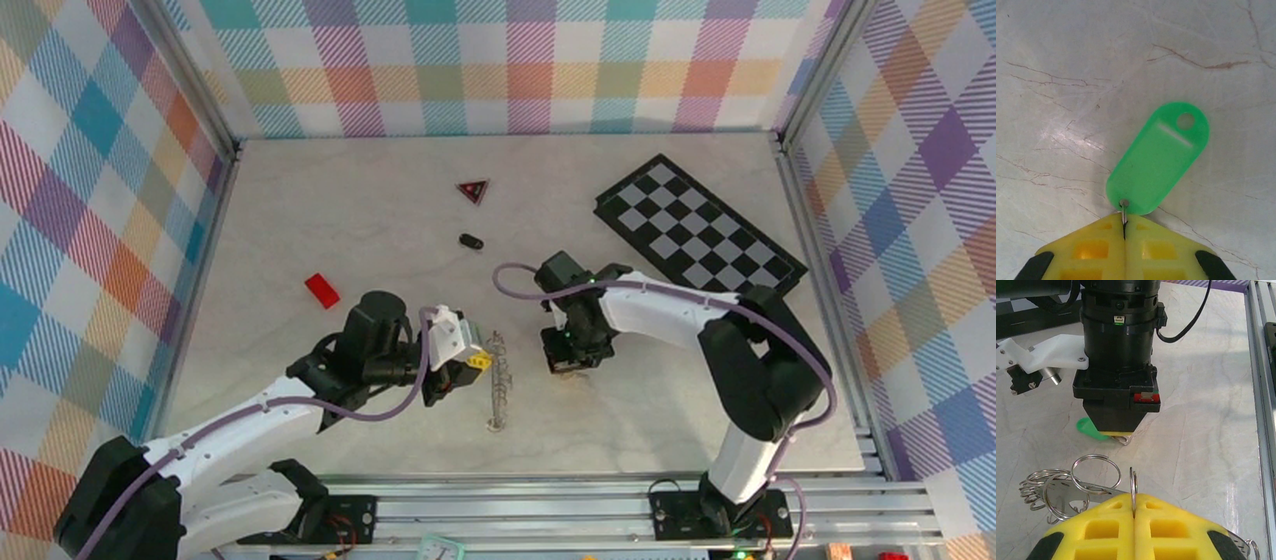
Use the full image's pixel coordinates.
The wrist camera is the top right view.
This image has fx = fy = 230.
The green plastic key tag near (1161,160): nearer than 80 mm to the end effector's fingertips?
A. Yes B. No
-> A
